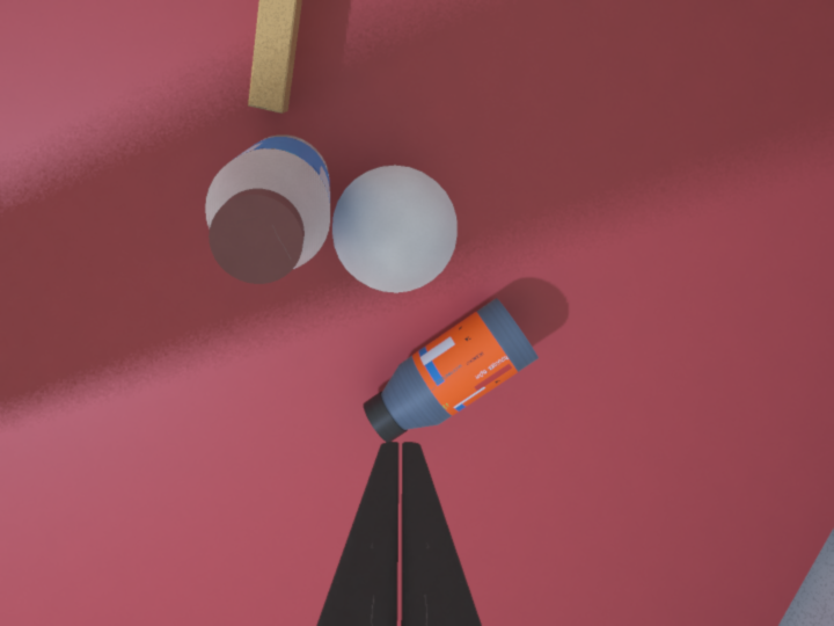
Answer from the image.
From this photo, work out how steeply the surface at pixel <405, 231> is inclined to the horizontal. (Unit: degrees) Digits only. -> 10
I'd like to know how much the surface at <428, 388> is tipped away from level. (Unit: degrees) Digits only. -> 29
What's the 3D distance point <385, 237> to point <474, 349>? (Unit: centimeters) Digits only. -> 9.5
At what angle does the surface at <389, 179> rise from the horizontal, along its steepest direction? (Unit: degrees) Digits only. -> 63
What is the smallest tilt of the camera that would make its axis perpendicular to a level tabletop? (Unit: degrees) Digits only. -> 23
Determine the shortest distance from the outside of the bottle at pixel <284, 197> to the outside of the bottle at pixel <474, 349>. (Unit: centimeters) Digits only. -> 10.2
